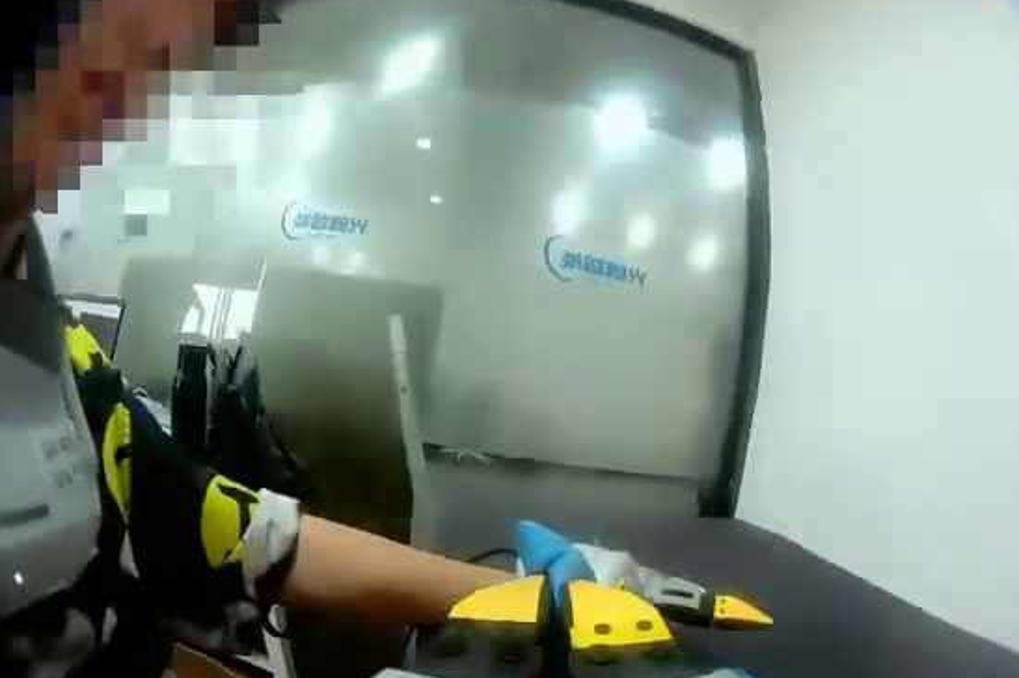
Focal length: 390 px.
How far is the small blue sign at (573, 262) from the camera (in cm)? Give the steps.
True size ~ 19.7 cm
Edges: (544, 250), (623, 284)
Size in pixels = sqrt((623 - 544)**2 + (284 - 250)**2) = 86 px
Distance from the camera = focal length * true size / size in pixels = 390 * 19.7 / 86 = 89.3 cm
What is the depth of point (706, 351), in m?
0.940
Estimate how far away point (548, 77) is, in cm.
80.3
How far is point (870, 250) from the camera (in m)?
0.571
